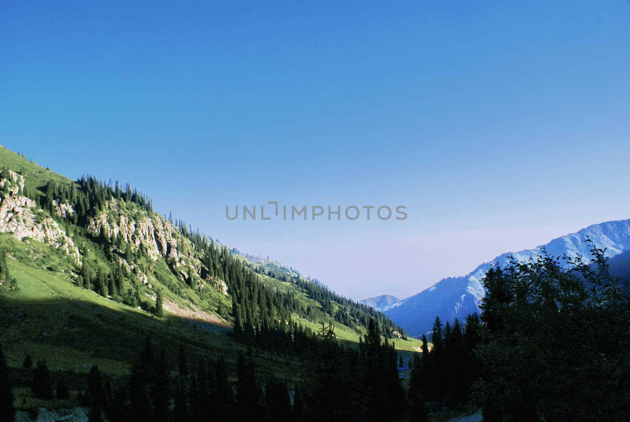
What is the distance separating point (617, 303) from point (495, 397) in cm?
878

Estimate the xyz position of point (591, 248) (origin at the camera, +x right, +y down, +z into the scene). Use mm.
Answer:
(14554, 1989, 17156)

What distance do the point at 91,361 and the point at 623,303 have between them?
303 ft

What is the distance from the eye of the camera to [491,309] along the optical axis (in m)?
22.2

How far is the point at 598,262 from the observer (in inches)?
681

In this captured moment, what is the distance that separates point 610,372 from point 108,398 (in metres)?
68.7

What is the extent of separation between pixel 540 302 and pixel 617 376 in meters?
4.38

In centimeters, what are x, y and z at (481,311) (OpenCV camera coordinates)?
(2383, 1429, 4659)

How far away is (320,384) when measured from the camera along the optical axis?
2678 cm

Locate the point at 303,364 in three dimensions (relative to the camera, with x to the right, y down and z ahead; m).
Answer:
(-1.00, 13.75, 29.19)

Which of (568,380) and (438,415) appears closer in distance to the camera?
(568,380)

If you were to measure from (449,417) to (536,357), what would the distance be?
1856 inches

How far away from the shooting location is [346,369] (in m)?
27.2

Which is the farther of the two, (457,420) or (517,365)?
(457,420)

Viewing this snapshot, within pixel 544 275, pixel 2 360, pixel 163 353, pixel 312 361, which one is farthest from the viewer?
pixel 163 353

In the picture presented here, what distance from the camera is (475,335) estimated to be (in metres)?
50.0

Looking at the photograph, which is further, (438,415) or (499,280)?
(438,415)

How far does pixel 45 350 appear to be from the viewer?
71.4m

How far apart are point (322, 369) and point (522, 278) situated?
16484 mm

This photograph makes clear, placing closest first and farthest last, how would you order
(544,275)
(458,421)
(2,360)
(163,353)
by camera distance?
(544,275)
(2,360)
(458,421)
(163,353)

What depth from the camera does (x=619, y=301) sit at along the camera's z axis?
16453mm

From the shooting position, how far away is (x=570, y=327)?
55.2 ft

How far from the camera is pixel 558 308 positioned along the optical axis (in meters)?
17.5
